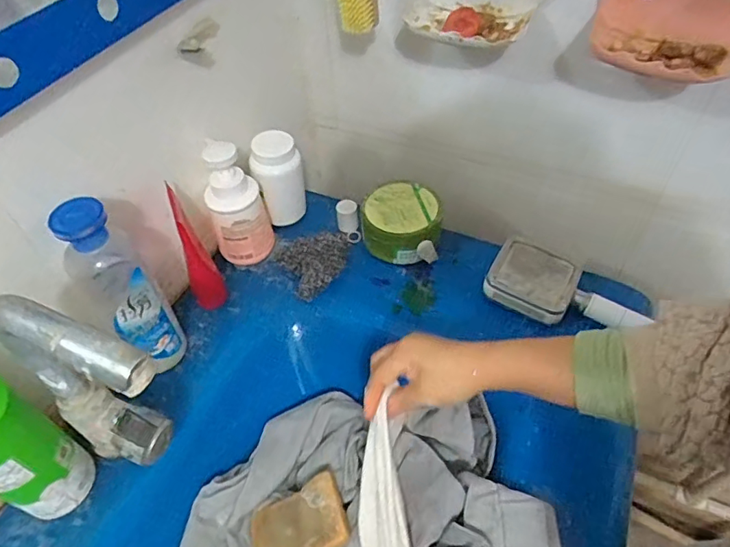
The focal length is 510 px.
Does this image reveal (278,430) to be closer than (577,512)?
No

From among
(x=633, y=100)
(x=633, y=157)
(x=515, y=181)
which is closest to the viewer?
(x=633, y=100)

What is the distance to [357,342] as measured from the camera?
61.6 cm

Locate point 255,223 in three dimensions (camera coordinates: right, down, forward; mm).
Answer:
(-131, -60, 609)

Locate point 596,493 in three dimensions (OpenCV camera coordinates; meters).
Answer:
(0.223, 0.212, 0.513)

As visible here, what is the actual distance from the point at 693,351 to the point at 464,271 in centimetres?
29.4

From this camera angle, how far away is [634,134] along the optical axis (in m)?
0.585

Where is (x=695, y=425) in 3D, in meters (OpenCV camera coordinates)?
(0.226, 0.104, 0.363)

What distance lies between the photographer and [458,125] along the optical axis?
0.681m

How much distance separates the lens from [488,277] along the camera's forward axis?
1.929 feet

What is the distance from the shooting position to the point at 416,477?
1.664ft

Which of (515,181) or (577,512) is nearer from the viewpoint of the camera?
(577,512)

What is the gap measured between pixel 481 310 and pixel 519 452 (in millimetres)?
160

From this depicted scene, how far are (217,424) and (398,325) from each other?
0.759 ft

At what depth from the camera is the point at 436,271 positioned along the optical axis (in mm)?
632

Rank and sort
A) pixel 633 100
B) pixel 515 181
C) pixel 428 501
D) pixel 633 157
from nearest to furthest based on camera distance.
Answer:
pixel 428 501, pixel 633 100, pixel 633 157, pixel 515 181

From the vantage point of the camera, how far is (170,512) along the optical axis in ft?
1.723

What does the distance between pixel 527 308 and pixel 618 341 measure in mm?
166

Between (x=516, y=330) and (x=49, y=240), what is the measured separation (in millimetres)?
475

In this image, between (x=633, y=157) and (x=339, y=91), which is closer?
(x=633, y=157)

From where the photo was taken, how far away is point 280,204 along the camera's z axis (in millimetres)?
663

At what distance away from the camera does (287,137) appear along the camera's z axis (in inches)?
24.38

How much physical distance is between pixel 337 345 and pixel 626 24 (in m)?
0.450
